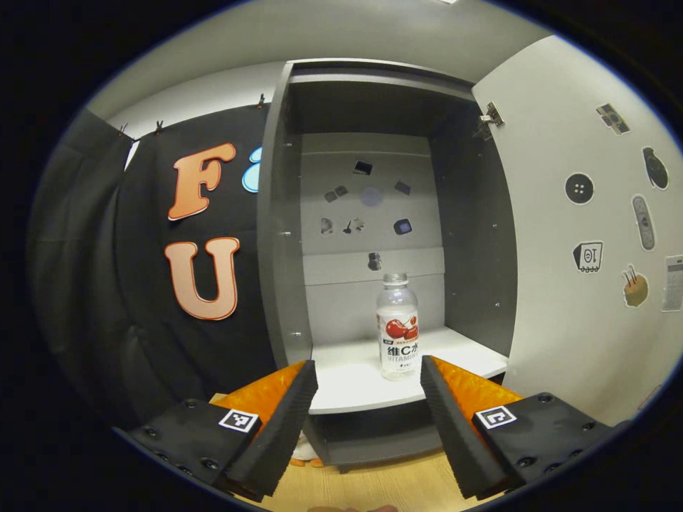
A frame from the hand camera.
Of the bottle at (398, 326) and the point at (350, 183), the camera is farther from the point at (350, 183).
Between the white shelf at (345, 376) and the point at (439, 121), the one that comes first in depth is the white shelf at (345, 376).
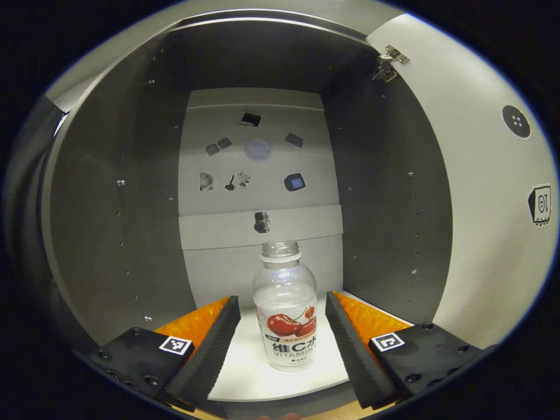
Of the uncapped bottle at (286, 309) and the point at (174, 302), the camera is farther from the point at (174, 302).
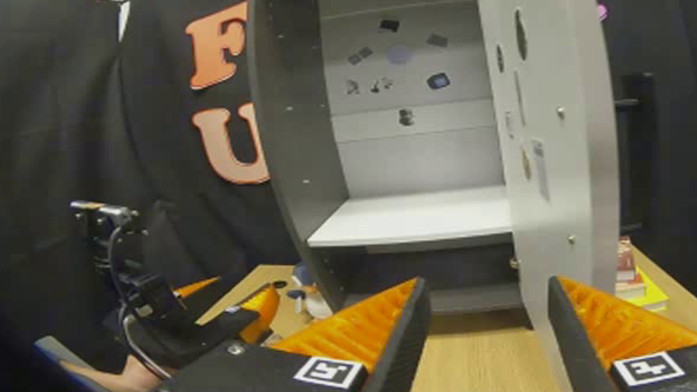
Of the point at (274, 267) and the door at (552, 97), the camera is farther from the point at (274, 267).
